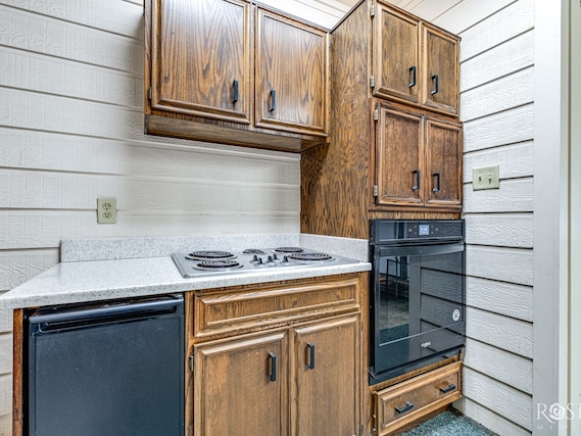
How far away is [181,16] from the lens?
1308 millimetres

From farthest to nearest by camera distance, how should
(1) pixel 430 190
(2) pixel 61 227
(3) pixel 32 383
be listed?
(1) pixel 430 190 > (2) pixel 61 227 > (3) pixel 32 383

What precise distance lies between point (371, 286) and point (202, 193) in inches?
41.2

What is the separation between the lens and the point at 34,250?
1301mm

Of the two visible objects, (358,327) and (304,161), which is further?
(304,161)

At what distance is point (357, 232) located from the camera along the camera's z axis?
1.52m

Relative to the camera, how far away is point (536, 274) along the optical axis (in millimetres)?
1438

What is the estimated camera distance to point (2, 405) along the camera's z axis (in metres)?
1.24

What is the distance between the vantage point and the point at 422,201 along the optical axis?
1630 millimetres

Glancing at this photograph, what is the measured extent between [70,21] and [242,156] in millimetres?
1039

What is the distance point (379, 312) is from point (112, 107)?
5.54ft

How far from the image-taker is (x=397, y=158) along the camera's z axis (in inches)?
61.1

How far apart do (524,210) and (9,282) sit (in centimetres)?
242

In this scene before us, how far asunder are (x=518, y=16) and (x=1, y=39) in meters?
2.44

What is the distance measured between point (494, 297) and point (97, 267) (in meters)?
1.99

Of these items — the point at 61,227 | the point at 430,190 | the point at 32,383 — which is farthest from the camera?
the point at 430,190

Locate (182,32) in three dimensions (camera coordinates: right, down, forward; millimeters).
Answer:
(-492, -840, 1311)

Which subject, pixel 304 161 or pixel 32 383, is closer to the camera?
pixel 32 383

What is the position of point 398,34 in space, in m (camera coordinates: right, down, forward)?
(0.56, -0.96, 1.56)

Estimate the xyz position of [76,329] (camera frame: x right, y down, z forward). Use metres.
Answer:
(-0.64, 0.33, 0.85)

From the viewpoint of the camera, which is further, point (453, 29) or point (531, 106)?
point (453, 29)

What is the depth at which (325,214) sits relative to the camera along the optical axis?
1757 millimetres

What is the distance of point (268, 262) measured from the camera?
1.31m
